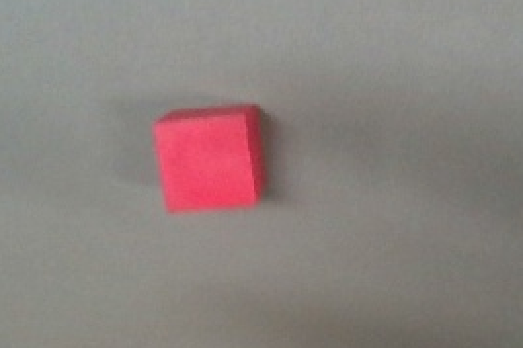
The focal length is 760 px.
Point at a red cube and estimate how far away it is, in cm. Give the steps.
Pixel: (209, 149)
Endpoints: (205, 107), (215, 209)
Apparent span = √((215 - 205)² + (209 - 107)²) = 102 px
Physical span ≈ 3.8 cm
Depth = focal length · physical span / apparent span = 760 · 3.8 / 102 = 28.3 cm
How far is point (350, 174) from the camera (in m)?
0.318
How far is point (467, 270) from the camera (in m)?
0.329
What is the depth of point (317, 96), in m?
0.310
